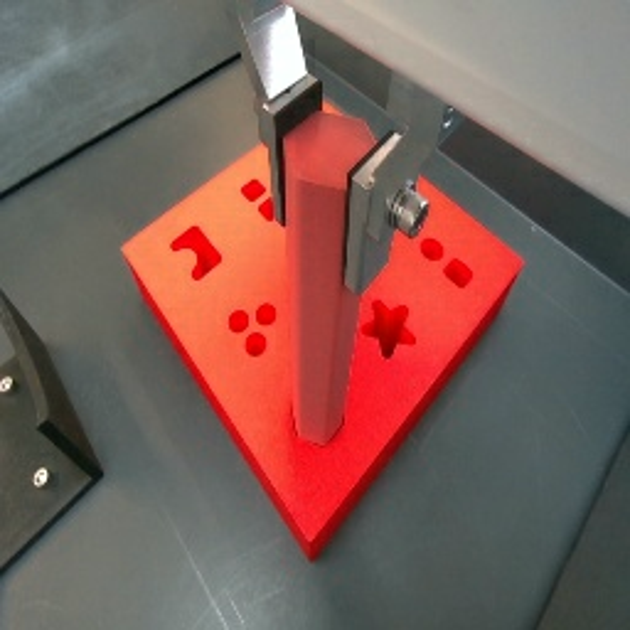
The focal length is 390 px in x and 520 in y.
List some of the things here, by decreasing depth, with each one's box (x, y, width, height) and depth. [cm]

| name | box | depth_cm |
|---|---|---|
| red shape sorting board | [123, 148, 399, 411] | 33.0 |
| black plastic part | [0, 290, 103, 283] | 27.3 |
| red shape sorting board | [285, 111, 89, 334] | 15.4 |

